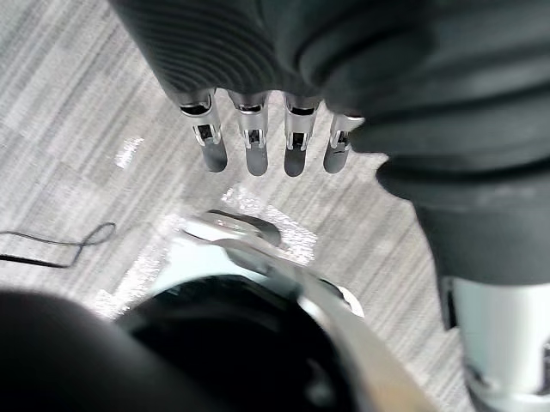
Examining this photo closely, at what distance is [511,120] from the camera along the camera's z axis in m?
0.042

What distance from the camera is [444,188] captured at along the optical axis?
0.163 feet

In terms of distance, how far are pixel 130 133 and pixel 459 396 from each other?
993 mm

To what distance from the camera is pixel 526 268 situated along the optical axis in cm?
4.9

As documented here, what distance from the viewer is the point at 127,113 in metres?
0.523

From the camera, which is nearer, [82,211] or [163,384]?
[163,384]

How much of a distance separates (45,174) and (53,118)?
114 millimetres

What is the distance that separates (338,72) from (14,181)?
0.712 m

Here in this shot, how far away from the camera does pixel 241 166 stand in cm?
55.8

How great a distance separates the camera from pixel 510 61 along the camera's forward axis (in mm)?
39

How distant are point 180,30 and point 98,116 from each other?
58.2cm

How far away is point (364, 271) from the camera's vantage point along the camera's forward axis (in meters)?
0.583

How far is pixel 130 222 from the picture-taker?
1.787 feet

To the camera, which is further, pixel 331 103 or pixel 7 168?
pixel 7 168

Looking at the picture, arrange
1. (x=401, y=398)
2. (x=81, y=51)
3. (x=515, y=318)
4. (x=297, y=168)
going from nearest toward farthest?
(x=515, y=318)
(x=401, y=398)
(x=297, y=168)
(x=81, y=51)

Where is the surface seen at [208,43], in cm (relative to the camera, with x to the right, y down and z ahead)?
(-2.0, -4.7, 7.1)

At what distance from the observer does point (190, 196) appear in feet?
1.812

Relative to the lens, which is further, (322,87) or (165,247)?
(165,247)

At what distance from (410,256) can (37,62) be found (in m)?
0.868

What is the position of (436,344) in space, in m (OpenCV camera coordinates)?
(0.375, 0.317, 0.626)

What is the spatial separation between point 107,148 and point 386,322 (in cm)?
71.5

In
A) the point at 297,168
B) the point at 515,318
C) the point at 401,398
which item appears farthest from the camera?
the point at 297,168

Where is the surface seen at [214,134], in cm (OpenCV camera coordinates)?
(-4.0, -4.6, 15.1)
